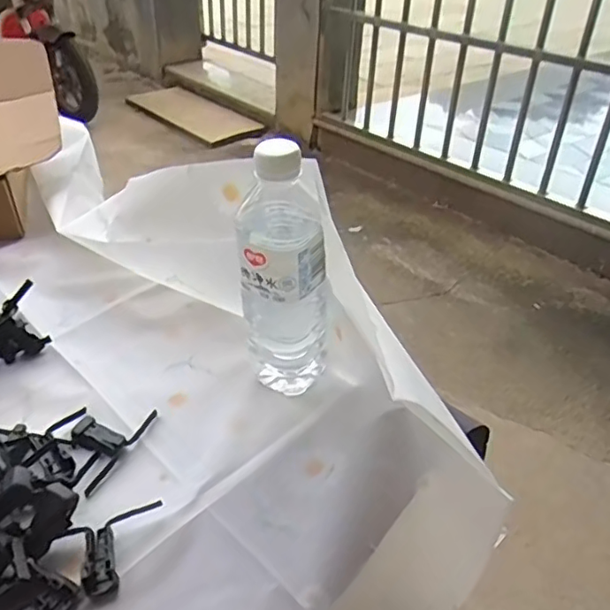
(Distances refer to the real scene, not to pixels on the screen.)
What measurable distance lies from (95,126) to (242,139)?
0.730 m

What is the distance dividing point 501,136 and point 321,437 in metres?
1.674

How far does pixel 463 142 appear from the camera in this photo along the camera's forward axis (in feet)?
6.234

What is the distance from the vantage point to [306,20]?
212.5 centimetres

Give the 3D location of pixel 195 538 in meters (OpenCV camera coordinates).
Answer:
(-0.073, 0.157, 0.399)

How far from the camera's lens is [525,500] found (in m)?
1.025

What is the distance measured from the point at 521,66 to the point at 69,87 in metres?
1.696

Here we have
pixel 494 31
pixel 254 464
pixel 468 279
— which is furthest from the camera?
pixel 494 31

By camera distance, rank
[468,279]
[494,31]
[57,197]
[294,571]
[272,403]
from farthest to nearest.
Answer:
[494,31], [468,279], [57,197], [272,403], [294,571]

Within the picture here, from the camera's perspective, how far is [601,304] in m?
1.543

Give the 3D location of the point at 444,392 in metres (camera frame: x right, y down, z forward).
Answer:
(0.299, 0.187, 1.278)

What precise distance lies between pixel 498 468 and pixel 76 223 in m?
0.845

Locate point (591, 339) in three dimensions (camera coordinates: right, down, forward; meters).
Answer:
(0.680, 0.083, 1.409)

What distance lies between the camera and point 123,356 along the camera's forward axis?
54.2 cm

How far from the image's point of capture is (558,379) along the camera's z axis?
130.3 centimetres

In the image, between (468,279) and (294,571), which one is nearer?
(294,571)

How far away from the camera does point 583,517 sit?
1.017m

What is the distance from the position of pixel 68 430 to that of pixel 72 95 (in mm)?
2258

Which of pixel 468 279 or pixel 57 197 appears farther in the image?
pixel 468 279

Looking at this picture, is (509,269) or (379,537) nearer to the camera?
(379,537)

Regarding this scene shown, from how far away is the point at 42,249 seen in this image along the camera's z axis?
0.659 metres

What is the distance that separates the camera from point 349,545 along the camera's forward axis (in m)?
0.397

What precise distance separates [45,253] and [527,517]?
85.2 centimetres
